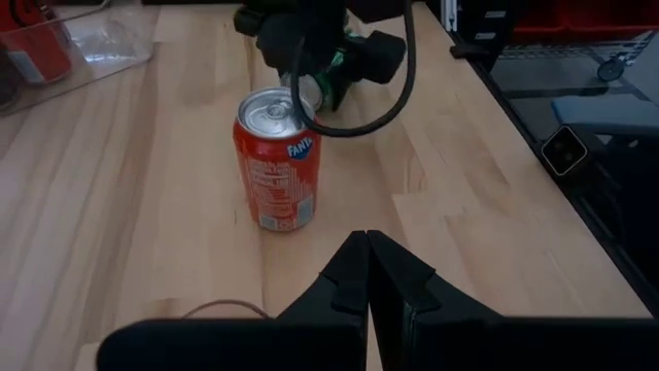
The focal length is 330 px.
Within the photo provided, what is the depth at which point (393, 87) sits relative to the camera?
1.531 feet

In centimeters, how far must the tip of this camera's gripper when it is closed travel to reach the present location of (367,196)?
24.4

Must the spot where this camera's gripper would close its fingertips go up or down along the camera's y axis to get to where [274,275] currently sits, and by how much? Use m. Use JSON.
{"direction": "down", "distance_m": 0.057}

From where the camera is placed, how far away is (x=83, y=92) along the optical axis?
0.418m

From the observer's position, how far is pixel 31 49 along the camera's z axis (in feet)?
1.194

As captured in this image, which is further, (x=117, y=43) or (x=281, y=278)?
(x=117, y=43)

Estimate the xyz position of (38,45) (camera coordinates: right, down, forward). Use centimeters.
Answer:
(-32.4, -15.8, 36.5)

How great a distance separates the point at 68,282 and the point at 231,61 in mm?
338

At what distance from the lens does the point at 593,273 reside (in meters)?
0.316

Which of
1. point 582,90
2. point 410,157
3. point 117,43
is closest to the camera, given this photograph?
point 410,157

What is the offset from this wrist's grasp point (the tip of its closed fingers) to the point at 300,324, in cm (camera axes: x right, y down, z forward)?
(-1.3, -0.5, -7.5)

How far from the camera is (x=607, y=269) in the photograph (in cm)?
31.9

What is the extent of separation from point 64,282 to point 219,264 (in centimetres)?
12.6

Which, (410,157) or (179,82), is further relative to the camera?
(179,82)

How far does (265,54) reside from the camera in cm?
30.5

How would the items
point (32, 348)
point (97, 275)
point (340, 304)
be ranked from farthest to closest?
1. point (97, 275)
2. point (32, 348)
3. point (340, 304)

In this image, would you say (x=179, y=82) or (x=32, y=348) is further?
(x=179, y=82)

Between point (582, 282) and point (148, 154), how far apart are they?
1.503 ft

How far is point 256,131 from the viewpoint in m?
0.217

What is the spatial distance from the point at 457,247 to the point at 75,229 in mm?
360

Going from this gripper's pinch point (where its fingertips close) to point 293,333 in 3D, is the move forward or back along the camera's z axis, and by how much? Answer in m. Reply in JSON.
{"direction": "back", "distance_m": 0.075}

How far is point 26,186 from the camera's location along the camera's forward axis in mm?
329

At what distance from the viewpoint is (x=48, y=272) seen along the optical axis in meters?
0.280

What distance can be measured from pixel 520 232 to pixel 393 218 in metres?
0.131

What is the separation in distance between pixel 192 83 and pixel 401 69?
0.297 metres

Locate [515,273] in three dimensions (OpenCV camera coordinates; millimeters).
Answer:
(172, 80, 310)

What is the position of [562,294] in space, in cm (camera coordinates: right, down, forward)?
(21.1, 9.6, 30.1)
